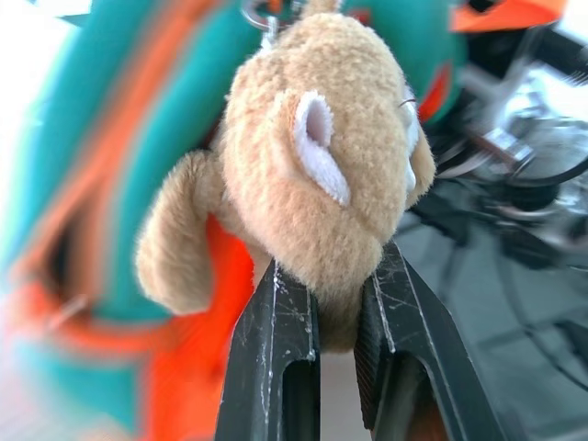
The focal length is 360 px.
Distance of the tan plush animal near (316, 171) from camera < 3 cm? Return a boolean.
False
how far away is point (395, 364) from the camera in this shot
6.1 cm.
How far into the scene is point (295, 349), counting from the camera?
5.9 cm.
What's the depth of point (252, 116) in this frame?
7.1 cm.
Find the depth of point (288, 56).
7.4 cm.
